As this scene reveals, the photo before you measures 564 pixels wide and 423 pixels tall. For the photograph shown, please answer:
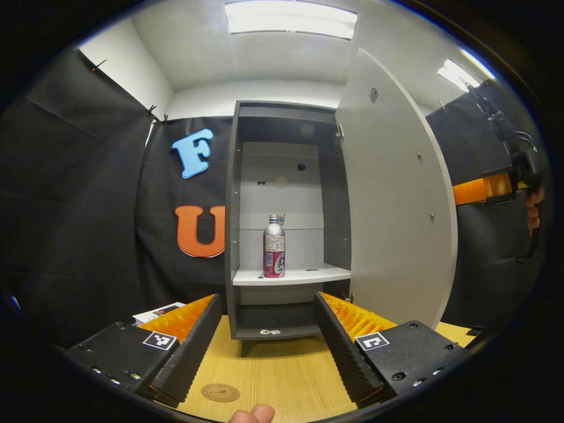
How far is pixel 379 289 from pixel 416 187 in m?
0.25

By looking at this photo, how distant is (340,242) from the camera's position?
58.1 centimetres

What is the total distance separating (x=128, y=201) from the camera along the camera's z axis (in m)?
0.72

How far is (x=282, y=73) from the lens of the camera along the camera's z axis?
162.0cm

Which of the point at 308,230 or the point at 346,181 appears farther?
the point at 308,230

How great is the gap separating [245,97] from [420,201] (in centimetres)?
201.7

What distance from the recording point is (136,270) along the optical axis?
2.271 ft

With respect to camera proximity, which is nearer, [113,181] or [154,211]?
[113,181]

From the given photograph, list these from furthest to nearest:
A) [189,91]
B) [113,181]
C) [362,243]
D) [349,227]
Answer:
[189,91], [113,181], [349,227], [362,243]

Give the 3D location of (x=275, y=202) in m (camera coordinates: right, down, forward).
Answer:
(-0.026, -0.040, 0.734)

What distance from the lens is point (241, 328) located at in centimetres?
44.6

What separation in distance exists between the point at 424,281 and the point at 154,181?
1.16 m

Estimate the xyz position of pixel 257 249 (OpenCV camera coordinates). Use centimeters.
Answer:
(-9.3, 16.4, 68.7)

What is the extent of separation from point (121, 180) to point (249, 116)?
0.73 m

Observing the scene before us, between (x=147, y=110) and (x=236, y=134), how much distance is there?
0.90m

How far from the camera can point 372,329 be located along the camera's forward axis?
8.3 cm

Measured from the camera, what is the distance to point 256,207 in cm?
71.7

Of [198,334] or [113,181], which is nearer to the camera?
[198,334]

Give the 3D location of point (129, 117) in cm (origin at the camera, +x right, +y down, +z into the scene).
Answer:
(-84.6, -60.8, 65.7)

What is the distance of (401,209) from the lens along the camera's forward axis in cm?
30.2

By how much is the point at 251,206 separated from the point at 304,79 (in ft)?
6.84

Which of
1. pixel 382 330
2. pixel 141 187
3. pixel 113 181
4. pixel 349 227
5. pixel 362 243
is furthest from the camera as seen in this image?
pixel 141 187

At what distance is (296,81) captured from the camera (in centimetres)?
169.9
